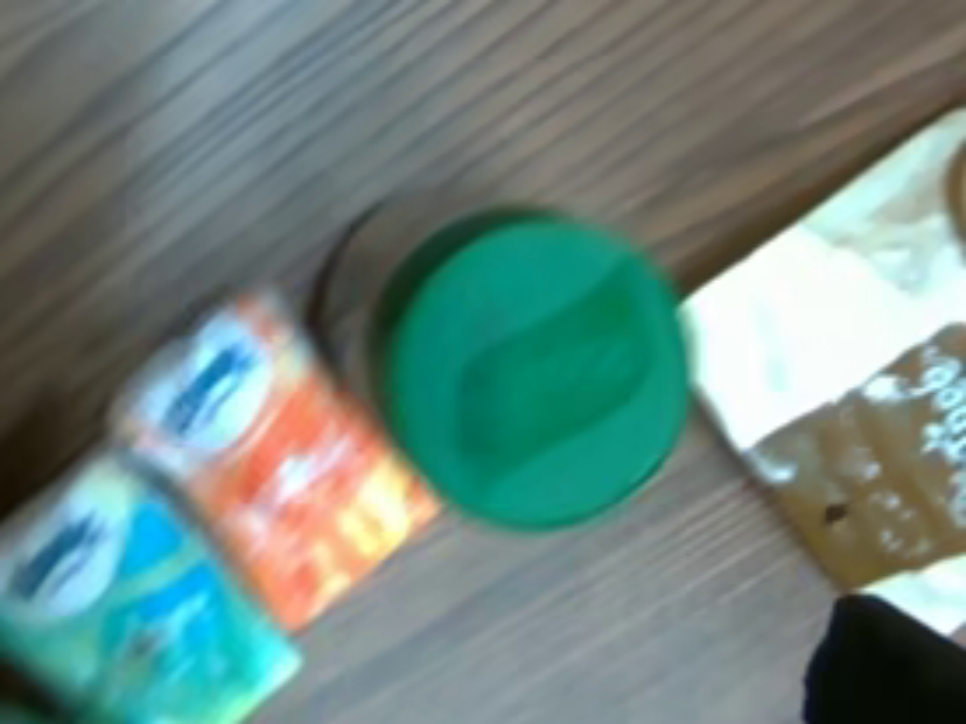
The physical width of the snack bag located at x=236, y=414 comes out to 44 millimeters.
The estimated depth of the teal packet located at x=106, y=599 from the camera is 275 millimeters.
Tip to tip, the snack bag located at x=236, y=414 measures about 76 millimeters.
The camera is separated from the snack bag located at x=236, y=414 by 277 millimeters.
